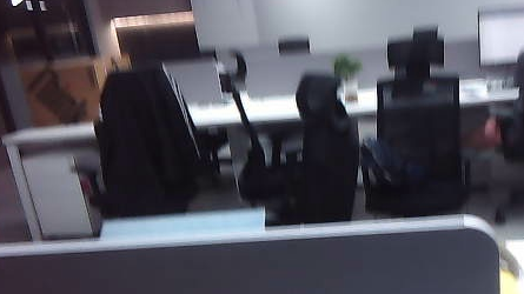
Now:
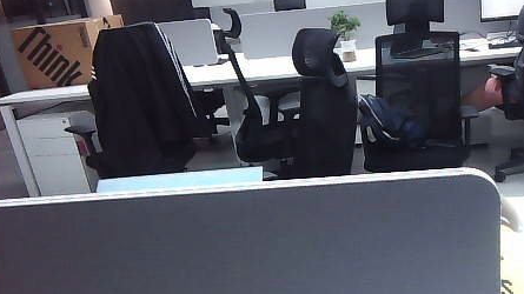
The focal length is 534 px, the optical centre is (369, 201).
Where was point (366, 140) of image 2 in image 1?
[367, 182]
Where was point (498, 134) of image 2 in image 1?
[498, 176]
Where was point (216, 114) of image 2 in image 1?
[219, 154]
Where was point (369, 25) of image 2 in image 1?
[370, 69]
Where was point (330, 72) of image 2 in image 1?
[332, 117]
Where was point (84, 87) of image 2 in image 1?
[90, 127]
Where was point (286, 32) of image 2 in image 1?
[290, 74]
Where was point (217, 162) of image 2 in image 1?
[218, 202]
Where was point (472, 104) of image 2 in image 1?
[472, 146]
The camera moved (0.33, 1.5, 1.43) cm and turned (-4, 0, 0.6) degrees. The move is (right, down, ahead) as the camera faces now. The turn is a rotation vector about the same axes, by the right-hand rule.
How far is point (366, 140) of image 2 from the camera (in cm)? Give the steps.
Match in image 1: (367, 182)
Lens distortion: small
Without the rotation = (367, 182) rotated by (4, 0, -0.6) degrees = (367, 145)
Parallax in y = 145 - 140 = 5 px, too small to triangulate
Depth ≈ 293.2 cm
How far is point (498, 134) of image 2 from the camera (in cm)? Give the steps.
Match in image 1: (498, 176)
Lens distortion: small
Without the rotation = (498, 176) rotated by (4, 0, -0.6) degrees = (498, 137)
Parallax in y = 137 - 134 = 3 px, too small to triangulate
Depth ≈ 421.7 cm
